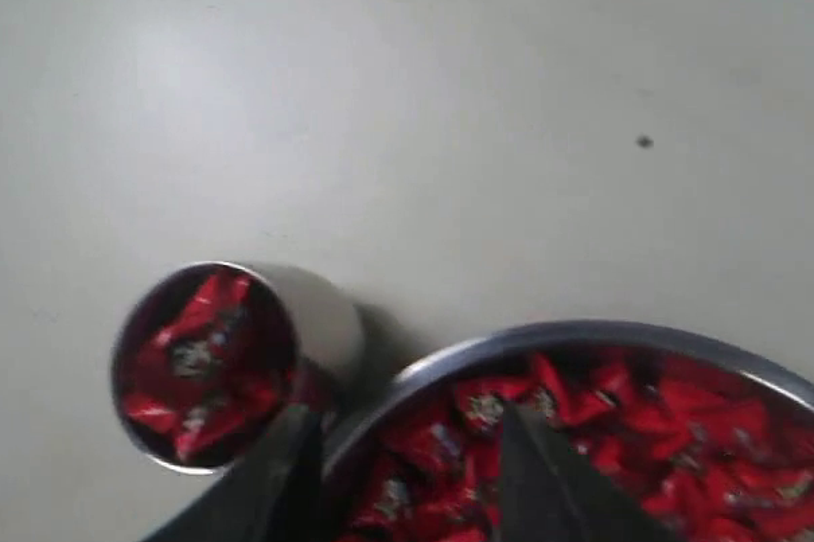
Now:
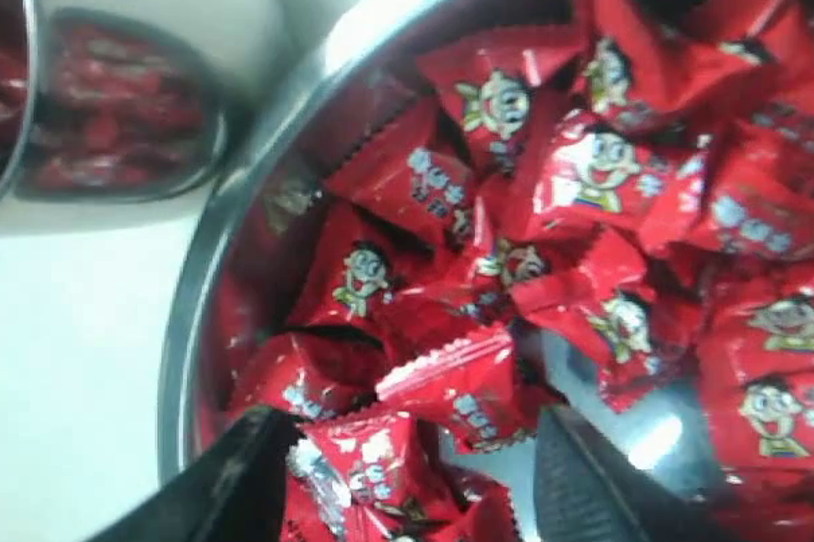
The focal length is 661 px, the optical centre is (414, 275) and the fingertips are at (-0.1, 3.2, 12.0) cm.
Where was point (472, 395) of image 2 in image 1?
out of view
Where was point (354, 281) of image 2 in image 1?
[388, 499]
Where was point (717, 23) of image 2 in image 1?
[594, 383]
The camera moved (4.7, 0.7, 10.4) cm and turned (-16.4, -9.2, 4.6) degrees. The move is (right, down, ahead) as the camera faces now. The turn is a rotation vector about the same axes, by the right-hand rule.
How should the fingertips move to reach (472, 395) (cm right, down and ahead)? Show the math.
Same point in image 1: out of view, so can't triangulate
Depth ≈ 13.6 cm
Right of the camera = (x − centre x) × depth ÷ focal length = (472 − 414) × 13.6 ÷ 661 = 1.2 cm
Down from the camera = (y − centre y) × depth ÷ focal length = (395 − 275) × 13.6 ÷ 661 = 2.5 cm
From the fingertips = (right, down, depth) − fingertips = (1.2, 2.5, 13.6) − (-0.1, 3.2, 12.0) = (1.3, -0.7, 1.6) cm
Between the fingers? no
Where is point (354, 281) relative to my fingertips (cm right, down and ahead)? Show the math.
Same point in image 1: (388, 499)
Lens distortion: small
With the camera's turn undone = (388, 499) rotated by (16.4, 9.2, -4.6) degrees = (504, 300)
Disparity in x = 504 − 354 = 150 px
Pixels from centre = 504 − 414 = 90 px
Depth = (focal length × move right − pixels from centre × move ahead) ÷ disparity = (661 × 4.7 − 90 × 10.4) ÷ 150 = (3106.7 − 936) ÷ 150 = 2170.7 ÷ 150 = 14.5 cm
Right of the camera = (x − centre x) × depth ÷ focal length = (354 − 414) × 14.5 ÷ 661 = -1.3 cm
Down from the camera = (y − centre y) × depth ÷ focal length = (281 − 275) × 14.5 ÷ 661 = 0.1 cm
From the fingertips = (right, down, depth) − fingertips = (-1.3, 0.1, 14.5) − (-0.1, 3.2, 12.0) = (-1.2, -3.1, 2.5) cm
Between the fingers? no
